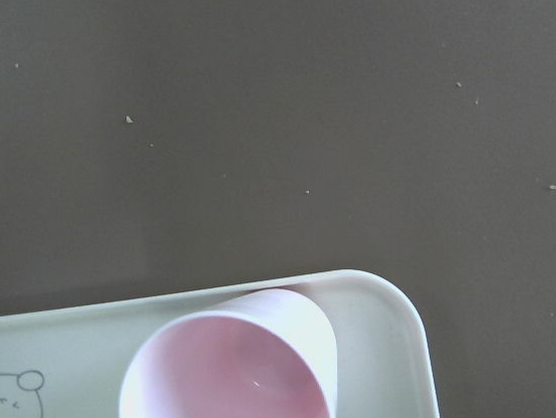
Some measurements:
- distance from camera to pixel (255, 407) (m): 0.230
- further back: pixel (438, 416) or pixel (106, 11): pixel (106, 11)
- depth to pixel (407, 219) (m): 0.221
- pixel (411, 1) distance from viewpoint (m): 0.216
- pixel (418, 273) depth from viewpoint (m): 0.221
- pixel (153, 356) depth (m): 0.180
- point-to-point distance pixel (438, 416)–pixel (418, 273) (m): 0.068
